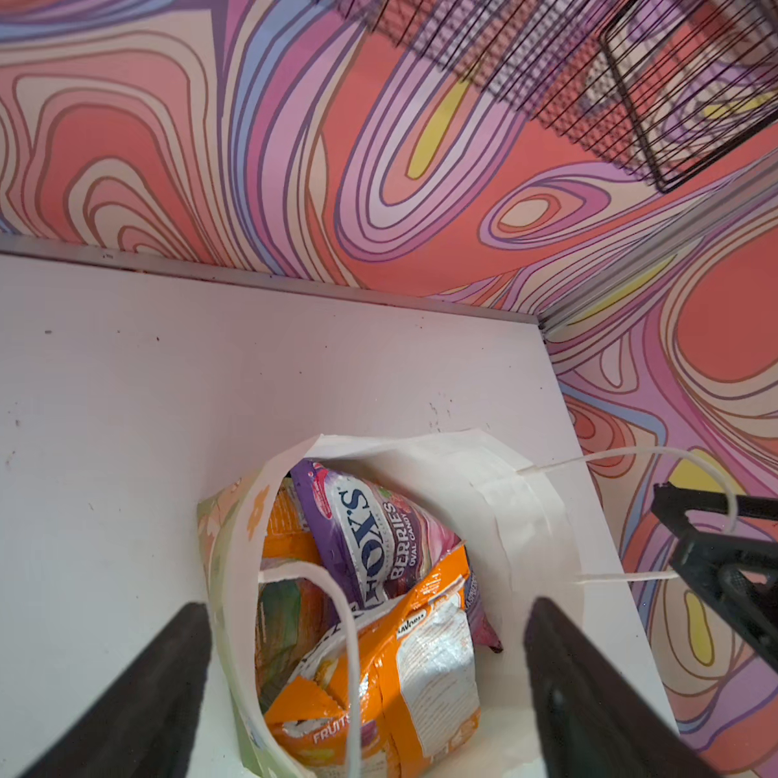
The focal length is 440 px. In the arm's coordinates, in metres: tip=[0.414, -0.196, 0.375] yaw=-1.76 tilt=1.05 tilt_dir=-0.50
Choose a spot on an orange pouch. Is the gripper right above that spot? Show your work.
Orange pouch: pixel (415, 644)
Going straight down, the gripper lands at: (229, 639)
Error right in the picture ≈ 0.107 m
Error up in the picture ≈ -0.002 m
Picture right, in the arm's axes = (cos(yaw), sin(yaw)) = (cos(-1.76), sin(-1.76)) = (-0.188, -0.982)
Picture up, in the arm's axes = (-sin(yaw), cos(yaw)) = (0.982, -0.188)
Move = error right × picture right + error up × picture up = 0.107 × (-0.188, -0.982) + (-0.002) × (0.982, -0.188) = (-0.022, -0.105) m
Goal = tip + move = (0.414, -0.196) + (-0.022, -0.105) = (0.392, -0.301) m
Length of the move = √((-0.022)² + (-0.105)²) = 0.107 m
Lined up (within 0.02 m)? 0.107 ≥ 0.02, so no
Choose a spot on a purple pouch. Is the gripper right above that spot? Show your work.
Purple pouch: pixel (380, 541)
Going straight down, the gripper lands at: (229, 639)
Error right in the picture ≈ 0.105 m
Error up in the picture ≈ 0.053 m
Picture right, in the arm's axes = (cos(yaw), sin(yaw)) = (cos(-1.76), sin(-1.76)) = (-0.188, -0.982)
Picture up, in the arm's axes = (-sin(yaw), cos(yaw)) = (0.982, -0.188)
Move = error right × picture right + error up × picture up = 0.105 × (-0.188, -0.982) + 0.053 × (0.982, -0.188) = (0.032, -0.113) m
Goal = tip + move = (0.414, -0.196) + (0.032, -0.113) = (0.446, -0.309) m
Length of the move = √(0.032² + (-0.113)²) = 0.117 m
Lined up (within 0.02 m)? 0.117 ≥ 0.02, so no
